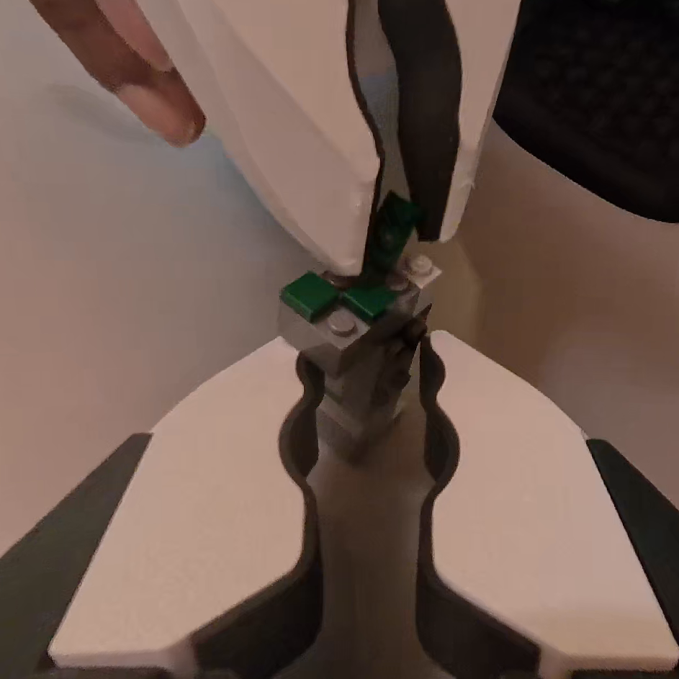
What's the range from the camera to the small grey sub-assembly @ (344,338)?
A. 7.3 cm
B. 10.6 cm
B
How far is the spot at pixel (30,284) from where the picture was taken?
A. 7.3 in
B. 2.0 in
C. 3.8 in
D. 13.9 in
A
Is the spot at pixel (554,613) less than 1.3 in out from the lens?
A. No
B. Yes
A
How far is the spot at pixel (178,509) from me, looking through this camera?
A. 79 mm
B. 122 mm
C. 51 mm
A
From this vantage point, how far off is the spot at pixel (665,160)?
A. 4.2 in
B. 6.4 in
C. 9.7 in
C
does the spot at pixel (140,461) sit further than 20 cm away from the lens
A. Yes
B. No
B
